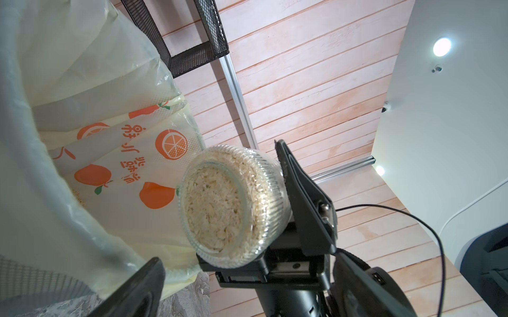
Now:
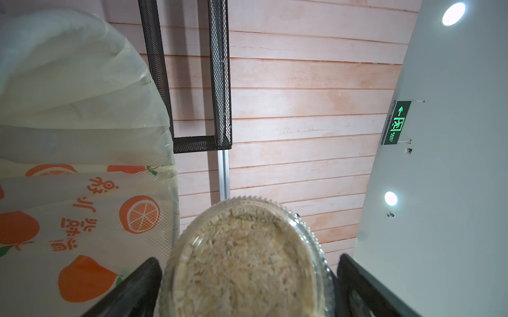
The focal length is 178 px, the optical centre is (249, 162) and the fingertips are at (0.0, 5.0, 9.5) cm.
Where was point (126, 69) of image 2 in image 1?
[88, 13]
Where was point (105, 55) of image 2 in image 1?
[61, 6]
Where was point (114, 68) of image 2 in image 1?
[77, 18]
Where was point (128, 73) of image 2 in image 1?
[92, 17]
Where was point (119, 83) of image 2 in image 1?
[92, 32]
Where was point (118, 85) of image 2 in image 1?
[92, 34]
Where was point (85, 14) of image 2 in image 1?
out of view
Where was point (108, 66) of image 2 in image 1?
[71, 19]
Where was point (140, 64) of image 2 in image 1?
[96, 0]
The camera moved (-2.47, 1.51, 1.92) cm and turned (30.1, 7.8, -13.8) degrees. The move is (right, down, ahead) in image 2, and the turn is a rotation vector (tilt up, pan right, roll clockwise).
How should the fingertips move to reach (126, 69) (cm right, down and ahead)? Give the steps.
Match in image 1: (88, 13)
Lens distortion: small
Corrected for the turn = (88, 13) rotated by (-30.1, -7.8, 13.8) degrees = (118, 95)
Disparity in y = 95 - 69 = 26 px
Pixels from centre = 95 - 162 = -67 px
Depth = (focal length * move down - pixels from centre * move ahead) / disparity = (178 * 1.51 - (-67) * 1.92) / 26 = (268.78 - (-128.64)) / 26 = 397.42 / 26 = 15.3 cm
Right of the camera ≈ -10.6 cm
Down from the camera ≈ -7.5 cm
From the fingertips = (right, down, depth) - fingertips = (-10.6, -7.5, 15.3) - (0.0, 5.0, 9.5) = (-10.6, -12.5, 5.8) cm
Between the fingers? no
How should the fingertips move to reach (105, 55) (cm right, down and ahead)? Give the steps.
Match in image 1: (61, 6)
Lens distortion: small
Corrected for the turn = (61, 6) rotated by (-30.1, -7.8, 13.8) degrees = (99, 85)
Disparity in y = 85 - 55 = 30 px
Pixels from centre = 85 - 162 = -77 px
Depth = (focal length * move down - pixels from centre * move ahead) / disparity = (178 * 1.51 - (-77) * 1.92) / 30 = (268.78 - (-147.84)) / 30 = 416.62 / 30 = 13.9 cm
Right of the camera ≈ -11.2 cm
Down from the camera ≈ -7.9 cm
From the fingertips = (right, down, depth) - fingertips = (-11.2, -7.9, 13.9) - (0.0, 5.0, 9.5) = (-11.2, -12.9, 4.4) cm
Between the fingers? no
